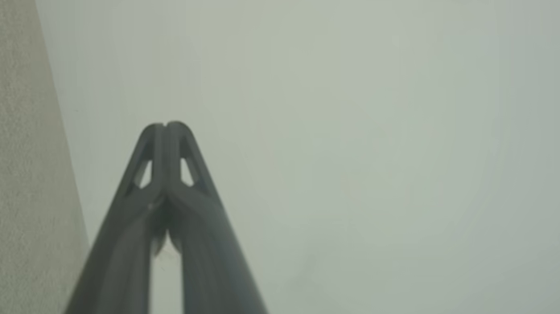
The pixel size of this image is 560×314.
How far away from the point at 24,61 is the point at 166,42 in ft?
1.018

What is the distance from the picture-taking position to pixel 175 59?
0.614 metres

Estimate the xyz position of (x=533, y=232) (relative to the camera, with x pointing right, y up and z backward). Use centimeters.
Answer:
(55.4, -16.3, -104.2)

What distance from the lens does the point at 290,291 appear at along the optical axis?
1129 mm

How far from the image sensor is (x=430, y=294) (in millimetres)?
1115

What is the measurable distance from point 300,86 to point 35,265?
510 mm

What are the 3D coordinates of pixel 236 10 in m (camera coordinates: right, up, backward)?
(-0.062, 0.224, -0.585)

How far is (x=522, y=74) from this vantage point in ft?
2.609

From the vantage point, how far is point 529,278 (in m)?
1.126

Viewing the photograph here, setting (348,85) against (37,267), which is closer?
(37,267)

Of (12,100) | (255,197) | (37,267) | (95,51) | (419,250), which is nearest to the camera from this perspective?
(12,100)

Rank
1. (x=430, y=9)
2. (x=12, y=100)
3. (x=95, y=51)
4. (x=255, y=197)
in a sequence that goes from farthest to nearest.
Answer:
(x=255, y=197)
(x=430, y=9)
(x=95, y=51)
(x=12, y=100)

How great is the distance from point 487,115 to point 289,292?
0.643 metres

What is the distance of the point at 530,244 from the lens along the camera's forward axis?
1061 millimetres

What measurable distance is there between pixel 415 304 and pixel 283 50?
789mm

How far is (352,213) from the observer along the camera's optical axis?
0.969m

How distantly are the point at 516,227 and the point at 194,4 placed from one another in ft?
2.866

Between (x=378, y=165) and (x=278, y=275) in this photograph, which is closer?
(x=378, y=165)

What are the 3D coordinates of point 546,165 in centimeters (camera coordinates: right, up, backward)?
(55.3, -1.1, -97.6)

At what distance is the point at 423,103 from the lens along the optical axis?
794 millimetres

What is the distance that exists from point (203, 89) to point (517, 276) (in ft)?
2.977

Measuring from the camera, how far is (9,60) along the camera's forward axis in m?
0.266

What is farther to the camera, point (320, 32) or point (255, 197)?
point (255, 197)
